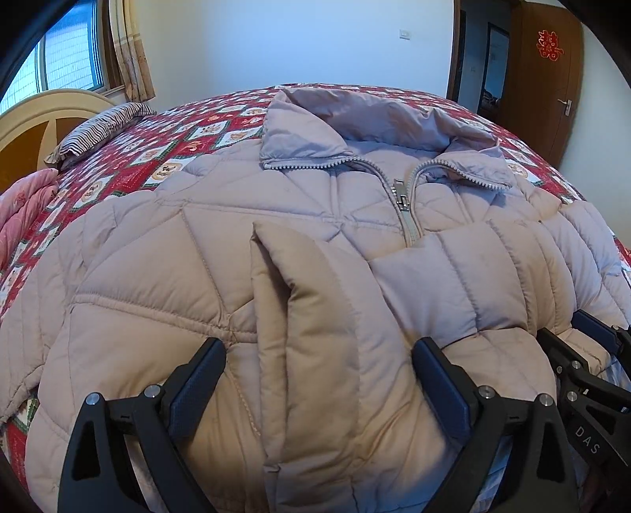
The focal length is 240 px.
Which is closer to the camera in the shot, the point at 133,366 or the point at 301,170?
the point at 133,366

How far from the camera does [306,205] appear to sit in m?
0.156

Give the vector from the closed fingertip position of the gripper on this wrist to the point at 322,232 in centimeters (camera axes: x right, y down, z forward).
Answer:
(0.3, -5.7, 0.4)

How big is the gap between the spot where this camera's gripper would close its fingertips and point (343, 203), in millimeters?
90

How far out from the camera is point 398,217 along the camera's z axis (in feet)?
0.513

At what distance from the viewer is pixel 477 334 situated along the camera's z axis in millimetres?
92

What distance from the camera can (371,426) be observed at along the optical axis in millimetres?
68

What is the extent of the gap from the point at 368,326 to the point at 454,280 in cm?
5.6

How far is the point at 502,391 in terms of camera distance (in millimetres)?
66

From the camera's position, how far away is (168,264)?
106 mm

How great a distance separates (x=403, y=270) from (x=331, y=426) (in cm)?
7.8

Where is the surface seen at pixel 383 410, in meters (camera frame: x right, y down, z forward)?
(0.022, 0.048, 0.071)

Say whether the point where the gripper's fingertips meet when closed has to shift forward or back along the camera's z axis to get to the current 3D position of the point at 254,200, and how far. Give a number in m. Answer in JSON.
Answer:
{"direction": "forward", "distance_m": 0.023}

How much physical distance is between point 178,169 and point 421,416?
14.72 inches

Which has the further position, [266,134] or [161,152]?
[161,152]

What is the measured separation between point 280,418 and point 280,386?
1.2 centimetres

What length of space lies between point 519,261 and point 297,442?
0.144 meters

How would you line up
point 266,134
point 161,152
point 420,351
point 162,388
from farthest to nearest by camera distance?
point 161,152 > point 266,134 > point 420,351 > point 162,388

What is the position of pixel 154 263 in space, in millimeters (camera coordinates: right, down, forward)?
(-84, -4, 106)

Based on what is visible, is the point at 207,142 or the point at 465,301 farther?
the point at 207,142

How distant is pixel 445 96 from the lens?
56.55 inches

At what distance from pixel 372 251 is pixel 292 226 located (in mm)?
47

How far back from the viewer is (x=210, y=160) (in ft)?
0.674

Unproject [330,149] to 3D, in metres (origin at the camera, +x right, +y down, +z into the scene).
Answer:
(0.011, -0.103, 0.187)

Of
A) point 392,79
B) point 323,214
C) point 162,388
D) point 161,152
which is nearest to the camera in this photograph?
point 162,388

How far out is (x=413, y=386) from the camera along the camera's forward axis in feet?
0.265

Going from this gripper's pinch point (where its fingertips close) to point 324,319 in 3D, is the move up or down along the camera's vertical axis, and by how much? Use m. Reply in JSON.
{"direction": "up", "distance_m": 0.020}
